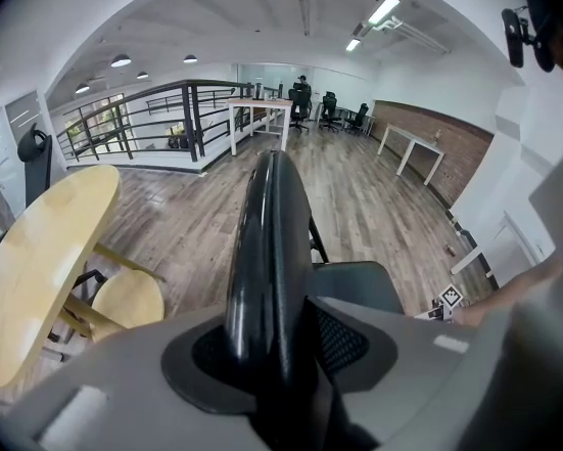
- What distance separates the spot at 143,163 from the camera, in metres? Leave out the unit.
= 1.608
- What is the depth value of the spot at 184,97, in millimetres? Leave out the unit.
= 1115
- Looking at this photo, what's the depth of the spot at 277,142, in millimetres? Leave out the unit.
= 2674
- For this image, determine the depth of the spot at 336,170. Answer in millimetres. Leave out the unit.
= 2075
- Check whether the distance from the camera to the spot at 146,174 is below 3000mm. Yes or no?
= Yes
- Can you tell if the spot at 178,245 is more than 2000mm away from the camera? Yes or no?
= No
